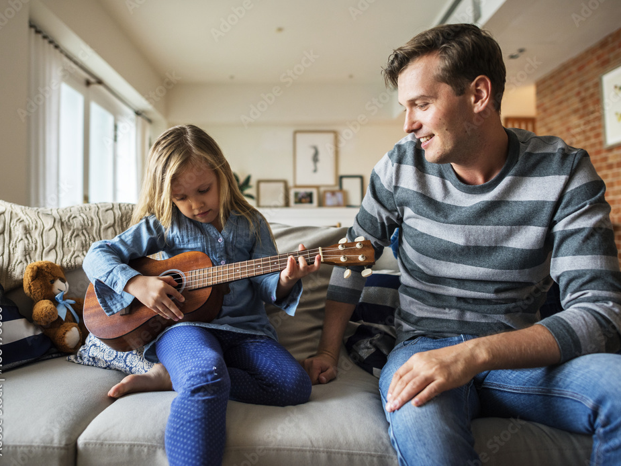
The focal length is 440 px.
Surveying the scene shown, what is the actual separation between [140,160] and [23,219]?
4513 mm

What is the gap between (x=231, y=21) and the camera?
14.7 feet

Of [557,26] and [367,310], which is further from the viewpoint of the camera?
[557,26]

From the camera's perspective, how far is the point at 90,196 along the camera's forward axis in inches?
179

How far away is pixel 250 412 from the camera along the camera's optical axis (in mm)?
971

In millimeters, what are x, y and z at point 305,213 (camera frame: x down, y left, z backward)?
(-289, 77, -6370)

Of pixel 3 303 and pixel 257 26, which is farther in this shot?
pixel 257 26

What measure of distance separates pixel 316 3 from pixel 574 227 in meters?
3.89

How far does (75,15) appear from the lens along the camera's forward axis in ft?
11.7

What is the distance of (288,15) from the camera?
4.36 metres

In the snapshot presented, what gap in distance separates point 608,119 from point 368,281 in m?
3.70

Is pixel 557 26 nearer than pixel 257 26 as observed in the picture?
Yes

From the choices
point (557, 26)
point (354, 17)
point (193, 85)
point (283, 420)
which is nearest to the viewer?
point (283, 420)

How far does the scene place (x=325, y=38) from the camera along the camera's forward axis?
4.90 meters

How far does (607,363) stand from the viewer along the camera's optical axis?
790 mm

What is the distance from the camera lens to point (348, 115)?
250 inches

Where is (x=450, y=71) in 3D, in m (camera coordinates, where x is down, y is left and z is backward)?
(-0.39, -0.34, -1.04)

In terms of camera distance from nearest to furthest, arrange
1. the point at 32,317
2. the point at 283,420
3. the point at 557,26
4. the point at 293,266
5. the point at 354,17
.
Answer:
the point at 283,420
the point at 293,266
the point at 32,317
the point at 557,26
the point at 354,17

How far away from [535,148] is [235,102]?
5.81 m

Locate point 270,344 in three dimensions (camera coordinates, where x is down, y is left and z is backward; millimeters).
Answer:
(307, 110, -1199)

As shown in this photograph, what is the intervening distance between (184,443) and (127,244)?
644 mm

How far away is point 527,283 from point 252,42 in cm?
471

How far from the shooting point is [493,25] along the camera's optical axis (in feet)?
11.6
